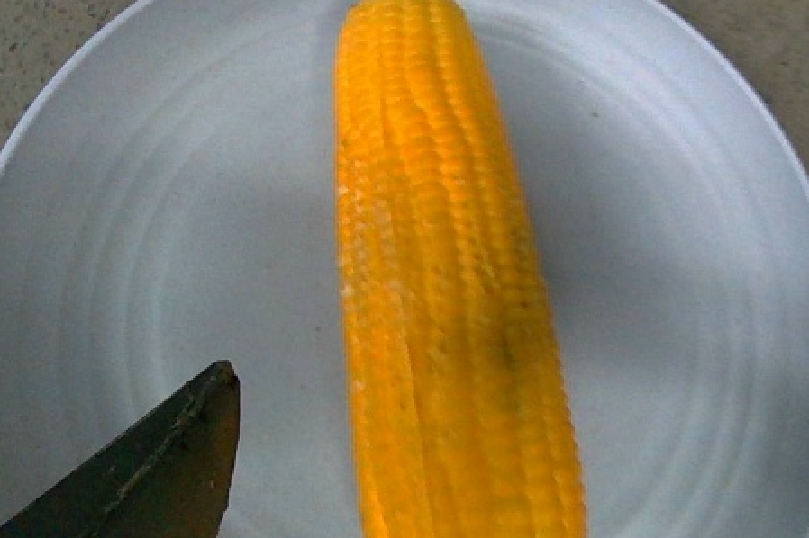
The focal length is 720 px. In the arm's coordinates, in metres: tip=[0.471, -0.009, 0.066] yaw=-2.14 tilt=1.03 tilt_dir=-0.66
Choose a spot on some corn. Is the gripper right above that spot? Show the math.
Corn: at (471, 504)
Where the gripper would land: (470, 447)
Error right in the picture ≈ 0.001 m
Error up in the picture ≈ -0.010 m
Picture right, in the arm's axes = (cos(yaw), sin(yaw)) = (cos(-2.14), sin(-2.14)) = (-0.539, -0.842)
Picture up, in the arm's axes = (-sin(yaw), cos(yaw)) = (0.842, -0.539)
Move = error right * picture right + error up * picture up = 0.001 * (-0.539, -0.842) + (-0.010) * (0.842, -0.539) = (-0.009, 0.005) m
Target = tip + move = (0.471, -0.009) + (-0.009, 0.005) = (0.462, -0.004) m
Distance to move = sqrt((-0.009)^2 + 0.005^2) = 0.010 m
Lined up (within 0.02 m)? 0.010 < 0.02, so yes
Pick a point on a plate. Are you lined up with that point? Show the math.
Plate: at (146, 243)
Where the gripper would land: (470, 447)
Error right in the picture ≈ -0.081 m
Error up in the picture ≈ 0.055 m
Picture right, in the arm's axes = (cos(yaw), sin(yaw)) = (cos(-2.14), sin(-2.14)) = (-0.539, -0.842)
Picture up, in the arm's axes = (-sin(yaw), cos(yaw)) = (0.842, -0.539)
Move = error right * picture right + error up * picture up = -0.081 * (-0.539, -0.842) + 0.055 * (0.842, -0.539) = (0.090, 0.039) m
Target = tip + move = (0.471, -0.009) + (0.090, 0.039) = (0.561, 0.030) m
Distance to move = sqrt(0.090^2 + 0.039^2) = 0.098 m
Lined up (within 0.02 m)? 0.098 >= 0.02, so no
